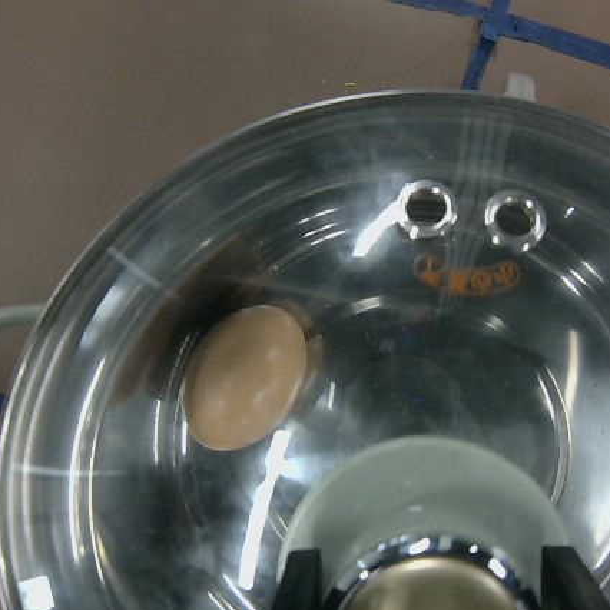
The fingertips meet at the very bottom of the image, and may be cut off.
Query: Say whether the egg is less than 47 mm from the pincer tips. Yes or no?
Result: no
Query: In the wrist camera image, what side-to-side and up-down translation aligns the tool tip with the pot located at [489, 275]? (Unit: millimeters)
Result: right: 29 mm, up: 73 mm
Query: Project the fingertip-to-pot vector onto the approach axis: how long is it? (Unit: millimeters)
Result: roughly 103 mm
